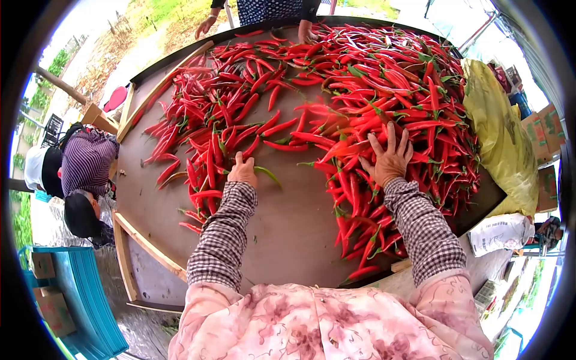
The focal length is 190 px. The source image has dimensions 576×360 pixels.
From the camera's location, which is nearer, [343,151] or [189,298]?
[189,298]

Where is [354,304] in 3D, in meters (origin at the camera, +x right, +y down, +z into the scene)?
(0.090, 0.167, 0.212)

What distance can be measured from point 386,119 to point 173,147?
0.677 metres

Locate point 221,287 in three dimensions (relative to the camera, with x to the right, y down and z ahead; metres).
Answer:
(-0.105, 0.152, 0.234)

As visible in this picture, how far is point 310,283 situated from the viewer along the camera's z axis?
50.3cm

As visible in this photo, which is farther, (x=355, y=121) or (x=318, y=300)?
(x=355, y=121)

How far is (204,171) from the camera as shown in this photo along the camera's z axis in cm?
52.5

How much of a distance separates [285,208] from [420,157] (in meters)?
0.389

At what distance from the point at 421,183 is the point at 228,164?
55.3cm

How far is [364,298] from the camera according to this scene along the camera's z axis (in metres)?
0.222

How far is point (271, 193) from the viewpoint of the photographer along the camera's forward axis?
0.529 metres

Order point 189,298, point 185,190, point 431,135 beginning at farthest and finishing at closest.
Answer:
point 185,190, point 431,135, point 189,298

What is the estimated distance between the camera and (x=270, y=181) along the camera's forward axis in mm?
533

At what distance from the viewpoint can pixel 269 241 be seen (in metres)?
0.505

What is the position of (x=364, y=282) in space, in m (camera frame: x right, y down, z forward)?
(0.219, 0.285, 0.465)

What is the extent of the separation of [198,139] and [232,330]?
1.888 feet

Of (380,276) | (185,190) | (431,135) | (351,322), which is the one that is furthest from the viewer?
(185,190)

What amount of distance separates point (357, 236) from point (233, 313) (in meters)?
0.391

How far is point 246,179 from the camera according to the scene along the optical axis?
0.453 m

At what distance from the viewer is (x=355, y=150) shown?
0.420 meters

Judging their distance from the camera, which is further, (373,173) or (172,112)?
(172,112)

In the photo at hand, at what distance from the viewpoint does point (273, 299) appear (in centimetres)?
25.5

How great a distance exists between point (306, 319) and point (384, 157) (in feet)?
1.229
